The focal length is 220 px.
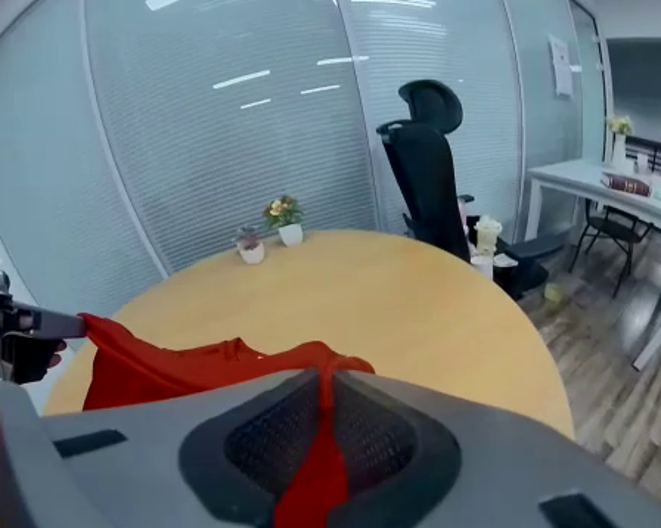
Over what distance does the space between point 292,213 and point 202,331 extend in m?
0.391

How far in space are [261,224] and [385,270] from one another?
2.251 feet

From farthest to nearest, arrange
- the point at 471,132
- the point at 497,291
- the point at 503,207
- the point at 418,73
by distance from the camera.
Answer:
the point at 503,207 → the point at 471,132 → the point at 418,73 → the point at 497,291

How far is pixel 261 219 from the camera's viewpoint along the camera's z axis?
946 mm

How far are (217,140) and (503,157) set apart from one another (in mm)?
1544

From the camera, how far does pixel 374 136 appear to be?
34.44 inches

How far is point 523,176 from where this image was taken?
3.769 feet

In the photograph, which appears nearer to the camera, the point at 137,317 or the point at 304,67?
the point at 137,317

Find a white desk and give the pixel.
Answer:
[627, 201]

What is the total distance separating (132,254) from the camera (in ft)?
2.735

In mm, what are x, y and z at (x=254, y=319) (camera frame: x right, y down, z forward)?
(-141, 103, 396)

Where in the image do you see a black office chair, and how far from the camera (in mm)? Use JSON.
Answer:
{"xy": [433, 173], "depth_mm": 535}

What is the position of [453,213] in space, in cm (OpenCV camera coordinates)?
(34.7, -14.2, 57.0)

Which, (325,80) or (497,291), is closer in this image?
(497,291)

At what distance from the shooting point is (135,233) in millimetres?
802

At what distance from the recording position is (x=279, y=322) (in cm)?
37.5

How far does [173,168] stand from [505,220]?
193.1cm

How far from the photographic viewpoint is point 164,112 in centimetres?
65.0

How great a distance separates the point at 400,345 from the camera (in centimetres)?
28.3
